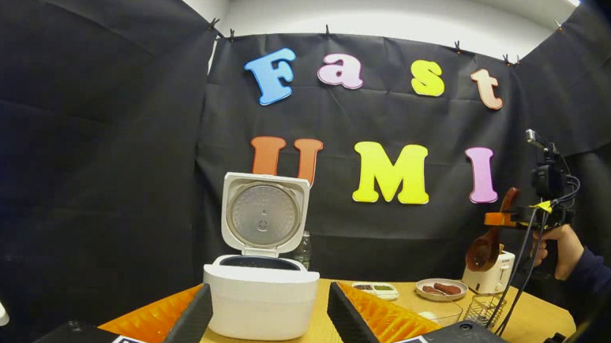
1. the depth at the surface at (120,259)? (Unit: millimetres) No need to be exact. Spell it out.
six hundred ninety-six millimetres
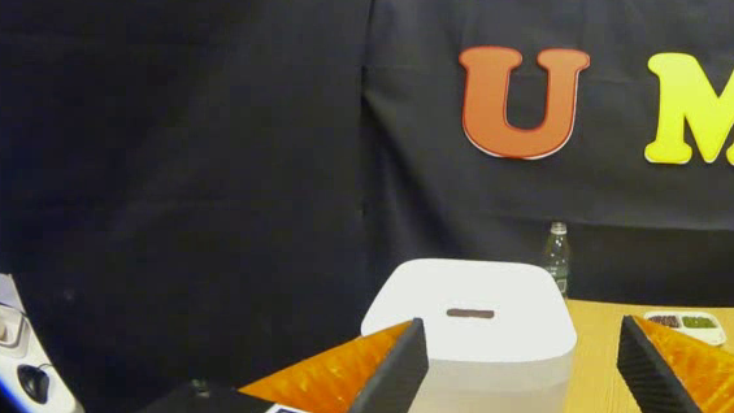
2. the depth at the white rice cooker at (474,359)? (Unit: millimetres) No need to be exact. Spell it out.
three hundred sixty-eight millimetres
